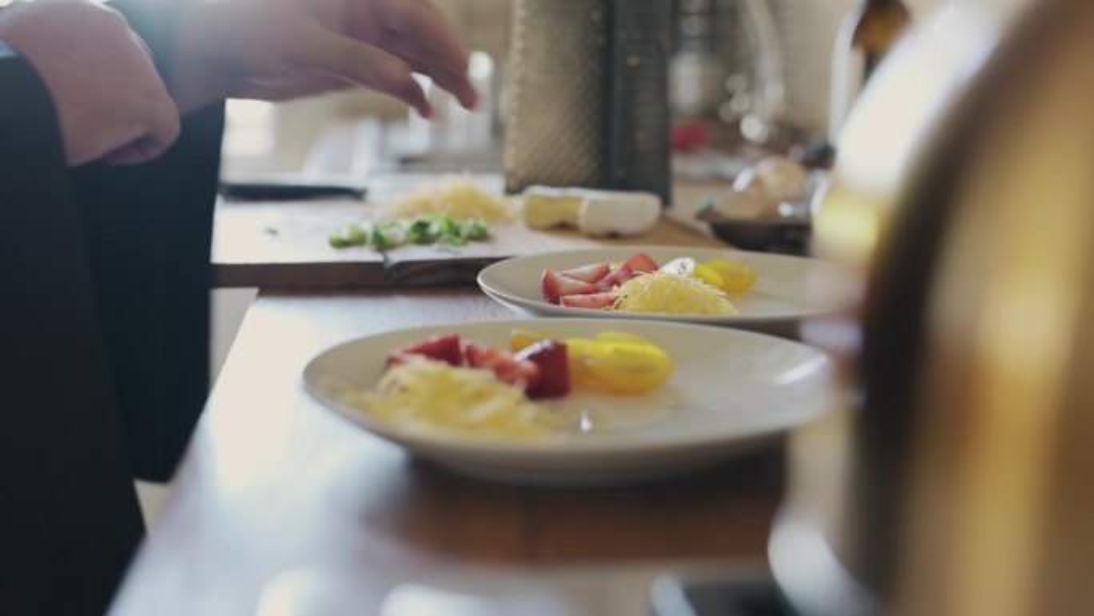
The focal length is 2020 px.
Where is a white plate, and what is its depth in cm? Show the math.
Location: (626, 429)
Endpoints: (319, 400), (827, 400)
Apparent size = 827 - 319 = 508 px
Actual size ≈ 24.9 cm
Depth = focal length · actual size / apparent size = 2020 · 24.9 / 508 = 99.0 cm
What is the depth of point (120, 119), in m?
1.219
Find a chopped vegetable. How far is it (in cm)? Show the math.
Location: (411, 232)
Endpoints: (330, 237), (488, 228)
Apparent size = √((488 - 330)² + (237 - 228)²) = 158 px
Actual size ≈ 12.1 cm
Depth = focal length · actual size / apparent size = 2020 · 12.1 / 158 = 154.7 cm
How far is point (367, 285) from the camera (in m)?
1.430
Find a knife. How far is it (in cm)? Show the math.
Location: (288, 191)
Endpoints: (219, 191), (367, 191)
Apparent size = 367 - 219 = 148 px
Actual size ≈ 13.7 cm
Depth = focal length · actual size / apparent size = 2020 · 13.7 / 148 = 187.0 cm
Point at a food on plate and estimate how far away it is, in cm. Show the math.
Location: (507, 381)
Endpoints: (344, 400), (670, 362)
Apparent size = √((670 - 344)² + (400 - 362)²) = 328 px
Actual size ≈ 15.9 cm
Depth = focal length · actual size / apparent size = 2020 · 15.9 / 328 = 97.9 cm
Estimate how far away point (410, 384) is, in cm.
94.4
